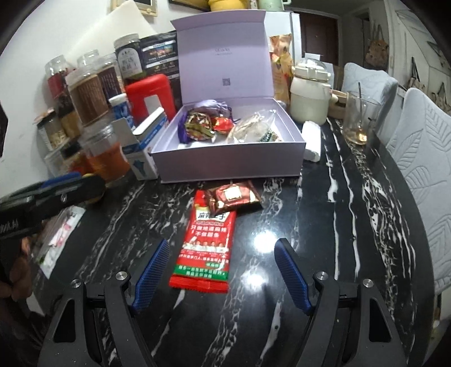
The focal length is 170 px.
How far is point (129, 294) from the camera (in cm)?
6.4
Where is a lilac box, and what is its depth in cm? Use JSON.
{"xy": [224, 63], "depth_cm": 32.6}
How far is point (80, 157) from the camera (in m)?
0.242
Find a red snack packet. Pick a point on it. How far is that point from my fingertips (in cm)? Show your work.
Where the fingertips would meet: at (223, 240), depth ≈ 12.9 cm
Red snack packet: at (201, 269), depth ≈ 15.7 cm
Ahead = object depth - fingertip depth = 15.7 - 12.9 = 2.8 cm
Right of the fingertips ≈ -2.1 cm
Down from the fingertips ≈ 3.8 cm
Total distance = √(ahead² + right² + down²) = √(2.8² + (-2.1)² + 3.8²) = 5.2 cm
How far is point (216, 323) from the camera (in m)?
0.126
